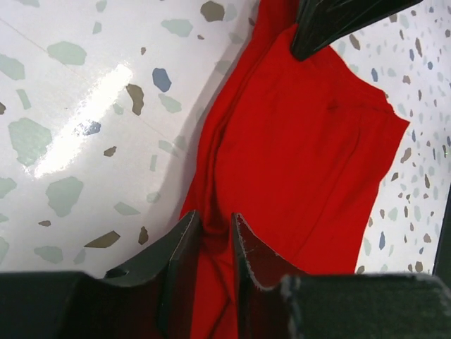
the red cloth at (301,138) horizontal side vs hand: right
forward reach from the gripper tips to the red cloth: 3.6 in
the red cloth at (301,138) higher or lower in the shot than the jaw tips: higher
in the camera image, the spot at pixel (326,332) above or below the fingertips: below
